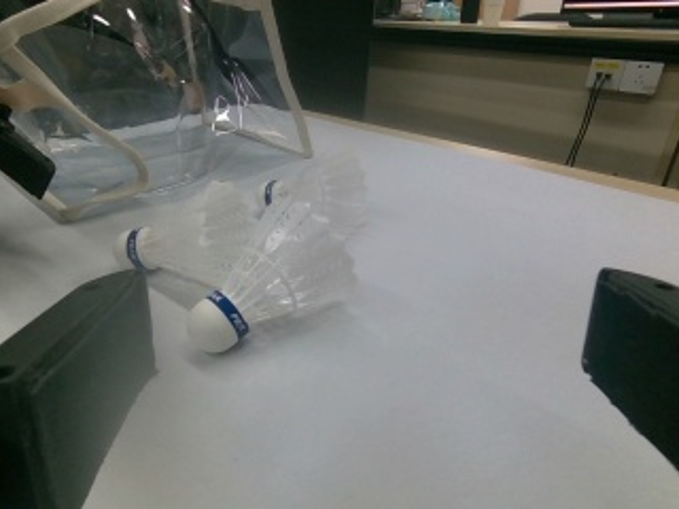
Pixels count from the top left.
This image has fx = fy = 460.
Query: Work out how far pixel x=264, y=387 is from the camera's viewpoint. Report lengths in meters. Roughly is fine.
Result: 0.20m
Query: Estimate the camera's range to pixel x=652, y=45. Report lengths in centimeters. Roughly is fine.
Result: 123cm
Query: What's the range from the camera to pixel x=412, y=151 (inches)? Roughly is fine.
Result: 20in
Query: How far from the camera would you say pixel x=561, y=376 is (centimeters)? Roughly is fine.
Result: 20cm
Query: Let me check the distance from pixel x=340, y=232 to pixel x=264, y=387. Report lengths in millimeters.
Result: 154mm
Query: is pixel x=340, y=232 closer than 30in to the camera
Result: Yes
